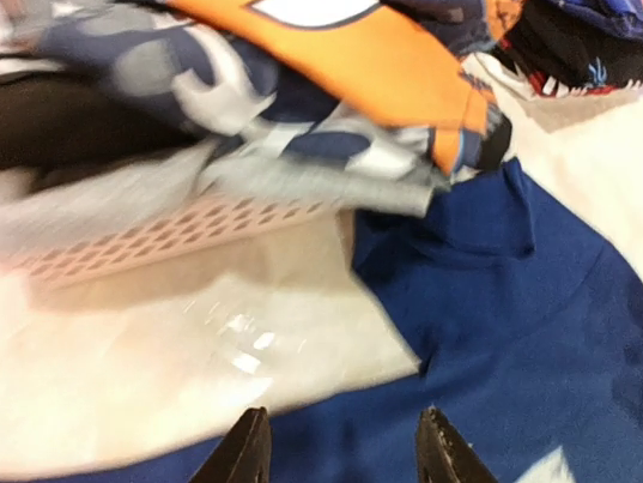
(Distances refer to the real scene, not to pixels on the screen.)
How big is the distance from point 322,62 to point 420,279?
0.17 meters

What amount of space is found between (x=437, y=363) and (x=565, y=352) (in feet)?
0.37

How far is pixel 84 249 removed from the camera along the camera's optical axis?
0.18 metres

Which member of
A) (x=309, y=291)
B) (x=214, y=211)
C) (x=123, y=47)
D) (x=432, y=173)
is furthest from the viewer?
(x=309, y=291)

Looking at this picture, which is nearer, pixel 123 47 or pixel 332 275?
pixel 123 47

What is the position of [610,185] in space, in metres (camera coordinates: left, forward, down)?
(-0.289, 0.335, -0.053)

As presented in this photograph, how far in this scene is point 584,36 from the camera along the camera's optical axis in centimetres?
27.4

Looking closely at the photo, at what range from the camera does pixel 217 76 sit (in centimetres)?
11.8

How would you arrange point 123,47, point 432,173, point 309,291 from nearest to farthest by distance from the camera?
1. point 123,47
2. point 432,173
3. point 309,291

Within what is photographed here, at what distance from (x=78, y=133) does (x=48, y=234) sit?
0.138 feet

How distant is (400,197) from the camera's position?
14.6 cm

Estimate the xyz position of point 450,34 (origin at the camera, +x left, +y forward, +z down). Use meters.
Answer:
(-0.054, 0.150, -0.087)

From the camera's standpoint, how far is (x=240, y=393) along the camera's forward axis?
8.70 inches

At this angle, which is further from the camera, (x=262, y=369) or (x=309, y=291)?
(x=309, y=291)

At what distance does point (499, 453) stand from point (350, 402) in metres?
0.11

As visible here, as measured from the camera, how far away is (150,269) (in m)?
0.24

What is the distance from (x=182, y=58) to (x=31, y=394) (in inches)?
8.56

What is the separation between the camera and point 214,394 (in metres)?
0.22

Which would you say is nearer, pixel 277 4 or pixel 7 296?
pixel 277 4

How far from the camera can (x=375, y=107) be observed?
0.414 feet

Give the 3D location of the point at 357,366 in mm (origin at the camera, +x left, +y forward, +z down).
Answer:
(-21, 238, 75)

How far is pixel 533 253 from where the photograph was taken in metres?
0.28

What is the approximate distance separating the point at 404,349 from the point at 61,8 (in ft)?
0.84
